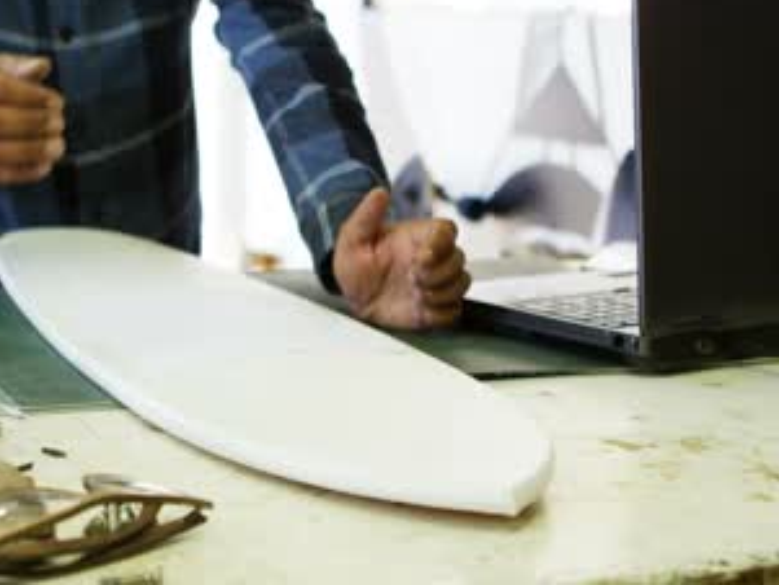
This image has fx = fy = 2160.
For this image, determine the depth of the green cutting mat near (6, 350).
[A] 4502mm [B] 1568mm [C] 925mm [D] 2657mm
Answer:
B
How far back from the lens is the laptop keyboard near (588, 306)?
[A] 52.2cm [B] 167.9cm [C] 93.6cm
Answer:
B
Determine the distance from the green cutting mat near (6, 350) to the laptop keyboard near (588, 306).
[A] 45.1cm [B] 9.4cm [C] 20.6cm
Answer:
A
